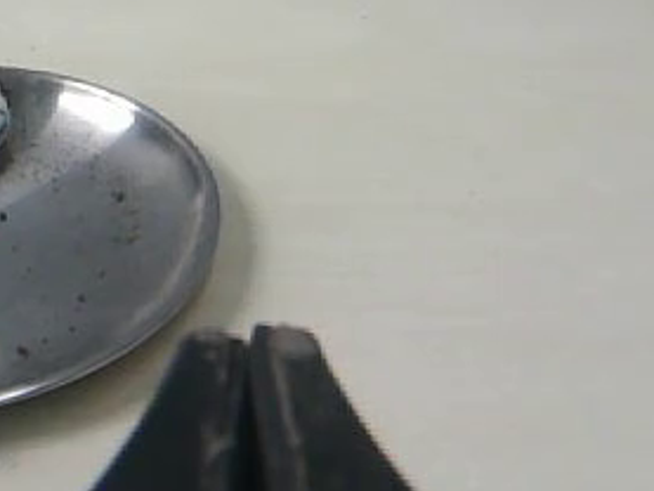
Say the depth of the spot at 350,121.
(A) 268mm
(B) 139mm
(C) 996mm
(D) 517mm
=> (D) 517mm
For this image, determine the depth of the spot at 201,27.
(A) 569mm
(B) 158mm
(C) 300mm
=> (A) 569mm
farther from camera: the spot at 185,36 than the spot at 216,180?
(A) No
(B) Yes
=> (B) Yes
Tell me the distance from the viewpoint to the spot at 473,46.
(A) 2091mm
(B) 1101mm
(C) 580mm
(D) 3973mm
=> (C) 580mm
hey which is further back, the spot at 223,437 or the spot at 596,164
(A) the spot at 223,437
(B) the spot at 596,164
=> (B) the spot at 596,164
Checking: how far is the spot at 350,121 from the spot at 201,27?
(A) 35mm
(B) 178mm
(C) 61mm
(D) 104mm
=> (D) 104mm
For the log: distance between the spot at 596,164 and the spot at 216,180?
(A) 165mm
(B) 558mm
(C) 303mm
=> (A) 165mm
